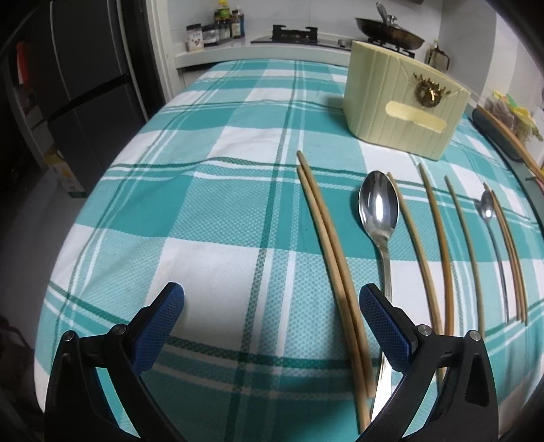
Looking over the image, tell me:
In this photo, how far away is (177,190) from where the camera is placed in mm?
187

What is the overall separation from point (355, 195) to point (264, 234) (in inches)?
3.70

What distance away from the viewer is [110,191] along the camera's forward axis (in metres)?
0.192

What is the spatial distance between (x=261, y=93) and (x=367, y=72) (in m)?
0.211

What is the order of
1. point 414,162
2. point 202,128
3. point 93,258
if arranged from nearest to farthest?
point 93,258, point 414,162, point 202,128

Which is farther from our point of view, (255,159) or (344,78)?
(344,78)

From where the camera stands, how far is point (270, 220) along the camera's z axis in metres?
0.168

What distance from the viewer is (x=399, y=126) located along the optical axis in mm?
205

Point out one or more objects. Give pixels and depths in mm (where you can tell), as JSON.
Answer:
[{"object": "dark fridge", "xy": [85, 102]}, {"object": "large spoon", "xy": [379, 207], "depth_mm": 154}]

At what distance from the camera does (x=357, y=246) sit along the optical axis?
15.4 cm

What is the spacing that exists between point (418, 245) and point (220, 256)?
16.3 centimetres

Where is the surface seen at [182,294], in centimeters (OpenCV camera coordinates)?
(-5.1, 4.0, 11.0)

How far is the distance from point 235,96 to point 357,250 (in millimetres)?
333

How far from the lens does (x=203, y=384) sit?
9.7 cm

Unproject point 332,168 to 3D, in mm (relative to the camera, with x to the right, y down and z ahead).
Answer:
(65, -59, 205)

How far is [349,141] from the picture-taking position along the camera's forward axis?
0.236 meters

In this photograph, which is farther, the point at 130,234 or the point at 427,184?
the point at 427,184

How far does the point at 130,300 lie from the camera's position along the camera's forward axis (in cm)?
12.6
